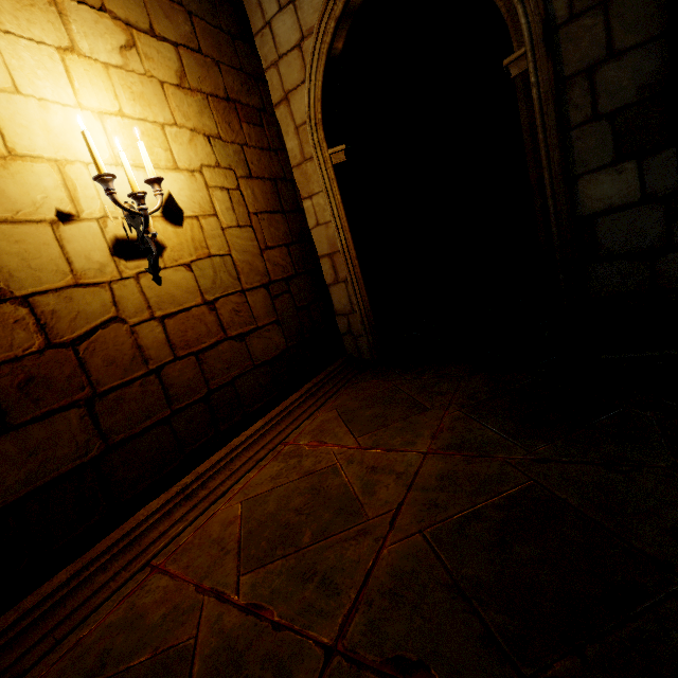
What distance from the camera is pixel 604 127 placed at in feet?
8.60

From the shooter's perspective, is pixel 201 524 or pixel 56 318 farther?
pixel 201 524

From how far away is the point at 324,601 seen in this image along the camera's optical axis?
57.9 inches

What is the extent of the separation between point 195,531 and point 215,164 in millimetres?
2979

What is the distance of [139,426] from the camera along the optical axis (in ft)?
7.48

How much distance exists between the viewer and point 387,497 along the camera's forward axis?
1977 millimetres

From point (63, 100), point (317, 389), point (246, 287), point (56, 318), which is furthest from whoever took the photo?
point (317, 389)

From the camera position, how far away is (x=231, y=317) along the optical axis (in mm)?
3021

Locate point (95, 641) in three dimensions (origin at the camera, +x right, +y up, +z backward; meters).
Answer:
(-1.15, -1.43, -1.60)

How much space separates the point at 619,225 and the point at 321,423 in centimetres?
302

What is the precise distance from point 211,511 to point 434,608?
1.62m

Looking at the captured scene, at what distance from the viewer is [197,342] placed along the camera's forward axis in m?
2.72

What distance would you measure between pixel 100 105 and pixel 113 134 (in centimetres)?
18

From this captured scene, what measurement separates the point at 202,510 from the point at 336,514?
3.25 ft

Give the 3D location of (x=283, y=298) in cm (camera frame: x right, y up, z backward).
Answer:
(-59, 44, -362)

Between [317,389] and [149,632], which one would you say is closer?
[149,632]

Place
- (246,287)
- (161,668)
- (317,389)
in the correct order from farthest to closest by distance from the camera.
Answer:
(317,389) → (246,287) → (161,668)

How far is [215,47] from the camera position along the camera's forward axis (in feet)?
10.7

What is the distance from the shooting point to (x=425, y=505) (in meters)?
1.83

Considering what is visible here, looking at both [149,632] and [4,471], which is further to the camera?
[4,471]

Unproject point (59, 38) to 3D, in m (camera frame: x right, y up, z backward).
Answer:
(-1.79, 1.93, -2.18)

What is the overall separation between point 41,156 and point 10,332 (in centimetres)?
107

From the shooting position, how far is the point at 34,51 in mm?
2049
